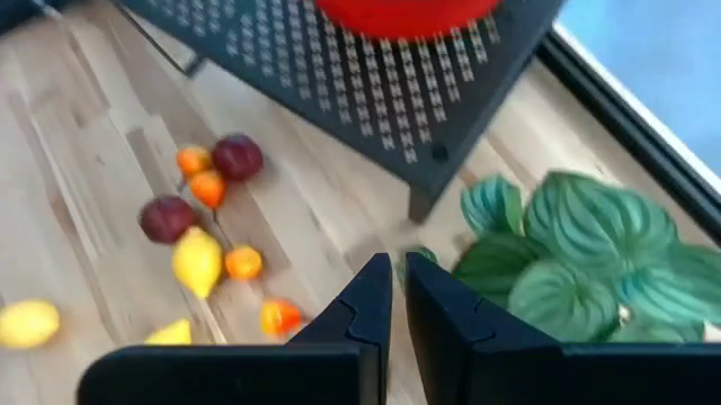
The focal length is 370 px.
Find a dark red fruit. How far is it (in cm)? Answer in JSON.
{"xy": [237, 153], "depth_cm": 33.5}
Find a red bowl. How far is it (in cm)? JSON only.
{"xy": [379, 18], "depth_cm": 19.7}
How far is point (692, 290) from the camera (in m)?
0.183
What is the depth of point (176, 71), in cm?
41.3
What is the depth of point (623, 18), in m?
1.290
